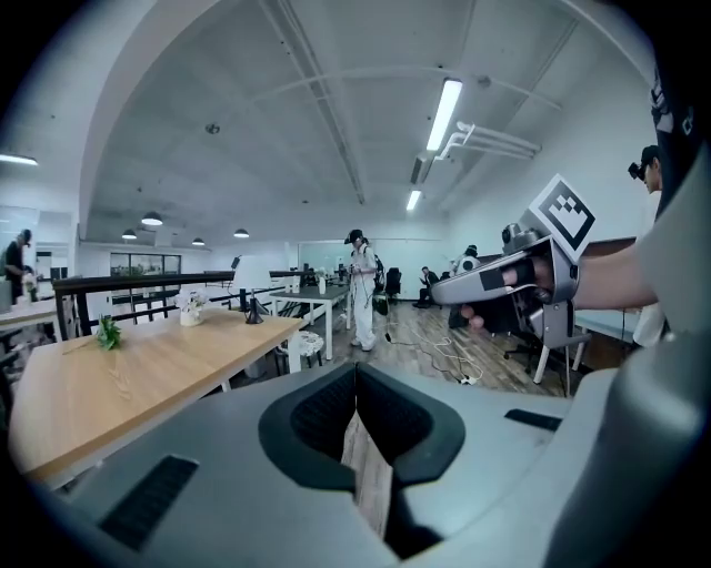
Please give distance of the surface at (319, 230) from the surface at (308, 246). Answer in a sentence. A straight line from the surface at (319, 230) to the surface at (308, 246) would be 0.8 meters long.
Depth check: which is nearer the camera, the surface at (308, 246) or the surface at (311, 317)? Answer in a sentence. Between the surface at (311, 317) and the surface at (308, 246), the nearer to the camera turns out to be the surface at (311, 317).
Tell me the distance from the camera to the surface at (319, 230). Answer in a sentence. The distance from the camera to the surface at (319, 230) is 6.2 meters.
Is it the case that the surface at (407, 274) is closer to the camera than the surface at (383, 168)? no
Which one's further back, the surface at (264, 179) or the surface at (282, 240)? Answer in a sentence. Comparing the surface at (282, 240) and the surface at (264, 179), the more distant object is the surface at (282, 240).
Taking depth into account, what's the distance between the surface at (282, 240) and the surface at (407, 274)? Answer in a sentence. The direct distance between the surface at (282, 240) and the surface at (407, 274) works out to 5.0 meters.
